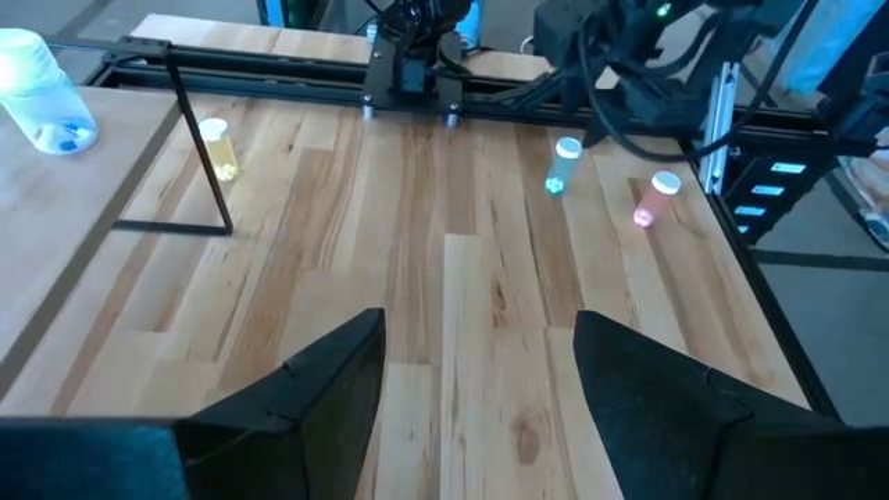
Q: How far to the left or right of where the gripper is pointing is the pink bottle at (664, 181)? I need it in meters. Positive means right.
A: +0.210
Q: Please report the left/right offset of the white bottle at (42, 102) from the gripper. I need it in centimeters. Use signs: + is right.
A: -23.6
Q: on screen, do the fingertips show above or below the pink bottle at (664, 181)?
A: below
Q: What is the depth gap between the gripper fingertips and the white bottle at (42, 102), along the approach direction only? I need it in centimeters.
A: 16.4
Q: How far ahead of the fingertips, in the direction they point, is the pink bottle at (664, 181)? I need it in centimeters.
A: 35.9
